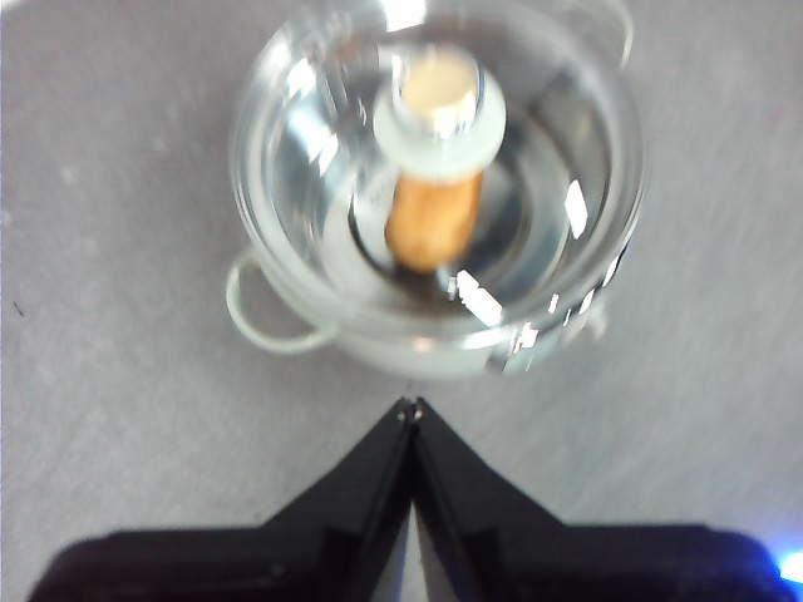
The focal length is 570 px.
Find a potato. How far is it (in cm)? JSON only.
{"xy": [433, 220], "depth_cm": 32.9}
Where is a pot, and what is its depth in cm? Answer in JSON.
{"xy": [297, 188], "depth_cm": 37.5}
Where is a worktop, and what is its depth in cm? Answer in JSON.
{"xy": [113, 251], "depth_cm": 48.5}
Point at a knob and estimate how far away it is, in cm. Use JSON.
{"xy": [441, 113], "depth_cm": 27.8}
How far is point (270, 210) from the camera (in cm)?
33.8
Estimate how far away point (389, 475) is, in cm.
9.3
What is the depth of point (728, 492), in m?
0.41
